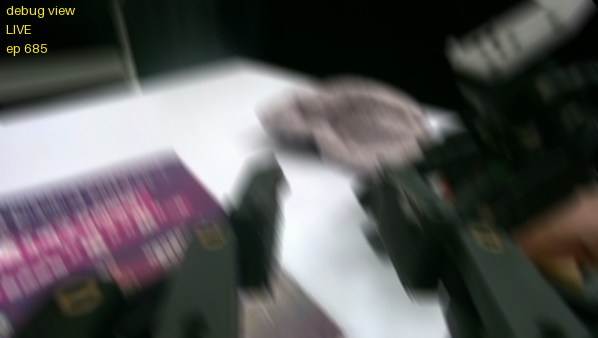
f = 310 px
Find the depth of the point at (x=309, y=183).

28.3 centimetres.

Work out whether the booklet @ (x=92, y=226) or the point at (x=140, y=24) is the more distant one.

The point at (x=140, y=24).

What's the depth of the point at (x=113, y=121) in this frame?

35.7 centimetres.

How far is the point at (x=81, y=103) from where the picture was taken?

39.6 centimetres.

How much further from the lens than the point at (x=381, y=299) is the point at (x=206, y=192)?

6.2 centimetres.

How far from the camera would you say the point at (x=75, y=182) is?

25.6 centimetres.

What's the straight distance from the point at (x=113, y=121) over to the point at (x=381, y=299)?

34.6 centimetres.

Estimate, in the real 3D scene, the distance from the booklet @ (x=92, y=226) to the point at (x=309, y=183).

17.0 centimetres.

